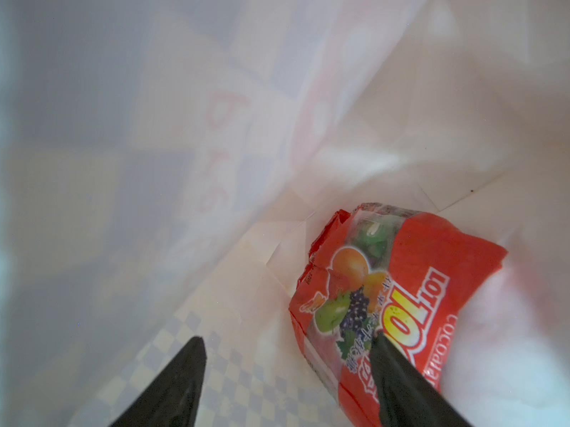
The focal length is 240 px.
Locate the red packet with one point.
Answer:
(399, 281)

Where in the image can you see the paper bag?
[214,177]

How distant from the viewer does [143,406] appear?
0.203 feet

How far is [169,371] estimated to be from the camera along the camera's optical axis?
0.074 m

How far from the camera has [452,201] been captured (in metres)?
0.218

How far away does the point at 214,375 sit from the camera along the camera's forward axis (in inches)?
6.76

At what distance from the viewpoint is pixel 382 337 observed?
91 millimetres

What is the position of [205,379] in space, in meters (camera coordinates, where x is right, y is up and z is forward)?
(-0.055, -0.108, 0.166)

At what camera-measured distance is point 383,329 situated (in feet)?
0.541

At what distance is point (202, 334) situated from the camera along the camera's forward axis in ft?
0.629

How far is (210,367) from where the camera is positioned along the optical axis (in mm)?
173
